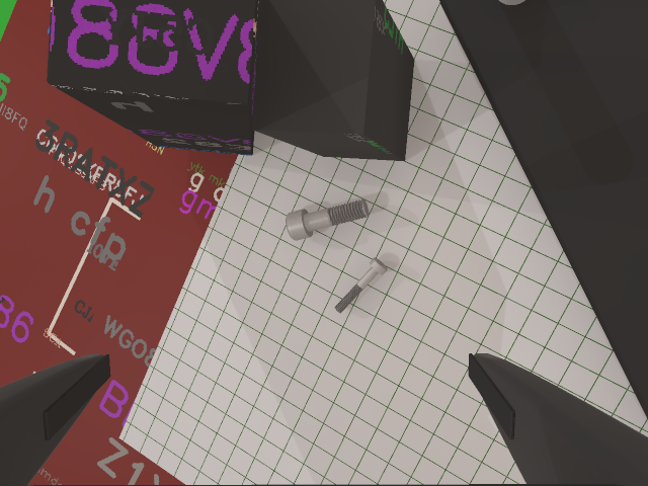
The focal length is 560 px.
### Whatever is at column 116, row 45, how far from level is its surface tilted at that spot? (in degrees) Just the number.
25

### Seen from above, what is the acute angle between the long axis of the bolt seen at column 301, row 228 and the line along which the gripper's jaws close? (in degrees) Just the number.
13

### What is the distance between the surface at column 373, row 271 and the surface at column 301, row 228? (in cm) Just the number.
3.5

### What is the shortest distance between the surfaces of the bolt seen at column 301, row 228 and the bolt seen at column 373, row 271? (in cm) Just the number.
1.7

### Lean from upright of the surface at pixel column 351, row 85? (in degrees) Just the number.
90

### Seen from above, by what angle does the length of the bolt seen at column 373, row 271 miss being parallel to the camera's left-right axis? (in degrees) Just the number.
47

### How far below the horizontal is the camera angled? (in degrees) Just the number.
72

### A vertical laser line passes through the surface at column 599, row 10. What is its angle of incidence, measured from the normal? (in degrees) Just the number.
0

